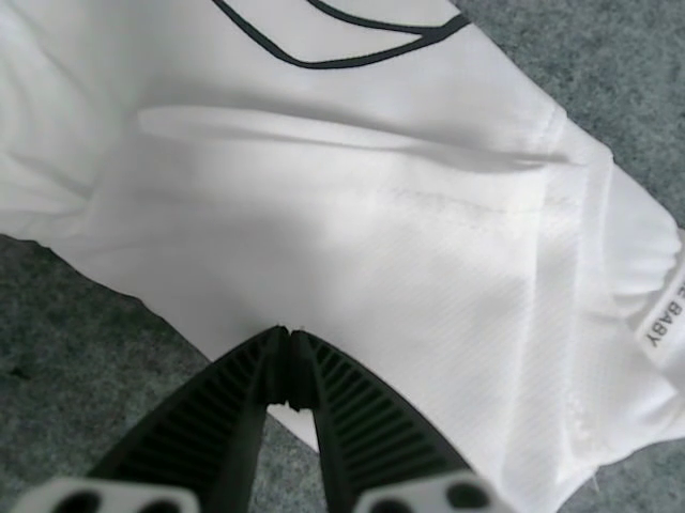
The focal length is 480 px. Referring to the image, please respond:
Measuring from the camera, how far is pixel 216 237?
0.145 meters

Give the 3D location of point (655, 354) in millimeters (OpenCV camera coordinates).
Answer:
(98, 31, 156)

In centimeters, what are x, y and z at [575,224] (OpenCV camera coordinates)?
(7.2, -1.0, 15.6)

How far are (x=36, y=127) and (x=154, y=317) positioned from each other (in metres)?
0.066

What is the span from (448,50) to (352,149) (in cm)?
4.8

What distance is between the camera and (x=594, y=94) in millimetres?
162

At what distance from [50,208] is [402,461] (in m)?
0.122

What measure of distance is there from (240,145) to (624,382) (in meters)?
0.141

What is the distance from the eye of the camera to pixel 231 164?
0.144m

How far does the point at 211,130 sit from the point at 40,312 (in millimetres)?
72

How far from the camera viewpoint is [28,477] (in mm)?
135

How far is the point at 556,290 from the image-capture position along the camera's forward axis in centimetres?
15.5

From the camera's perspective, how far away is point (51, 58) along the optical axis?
0.473 ft

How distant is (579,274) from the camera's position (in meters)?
0.156

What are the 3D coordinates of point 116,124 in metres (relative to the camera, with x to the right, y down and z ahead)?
(-0.070, -0.040, 0.145)

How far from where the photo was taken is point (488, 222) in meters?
0.153

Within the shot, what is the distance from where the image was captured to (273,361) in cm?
11.3

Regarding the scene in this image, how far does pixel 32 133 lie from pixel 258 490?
0.124m
